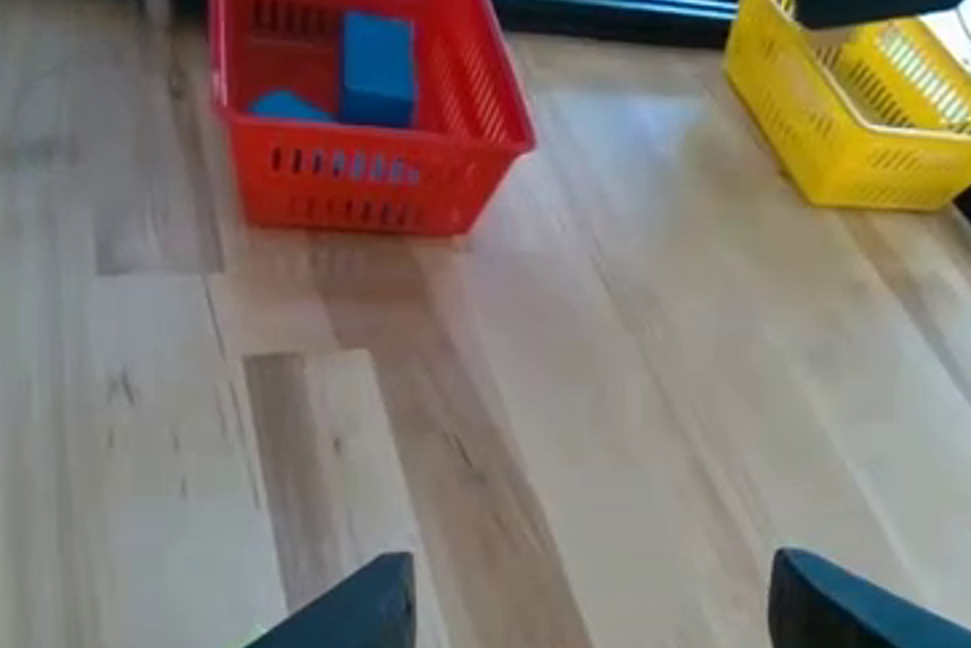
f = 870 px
Prompt: Is the gripper going to be short of the red bin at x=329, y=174 even after moving 40 centimetres in the direction it points?
Response: No.

Prompt: wrist cam says up or down from the tool axis for the red bin?
Response: Go up.

Prompt: In the left-right direction, how far is the red bin from the fingers?
Response: Roughly 8.1 centimetres to the left.

